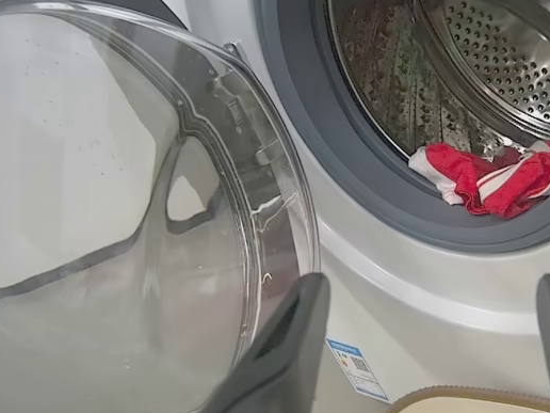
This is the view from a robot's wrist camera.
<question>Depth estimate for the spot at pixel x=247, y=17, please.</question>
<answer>~45.0 cm.</answer>
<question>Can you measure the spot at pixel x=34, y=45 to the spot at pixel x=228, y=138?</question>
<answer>~11.2 cm.</answer>
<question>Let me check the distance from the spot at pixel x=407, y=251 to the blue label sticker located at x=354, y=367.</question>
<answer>~25.0 cm.</answer>
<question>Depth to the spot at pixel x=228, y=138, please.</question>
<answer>~35.0 cm.</answer>
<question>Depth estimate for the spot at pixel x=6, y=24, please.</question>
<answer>~27.8 cm.</answer>
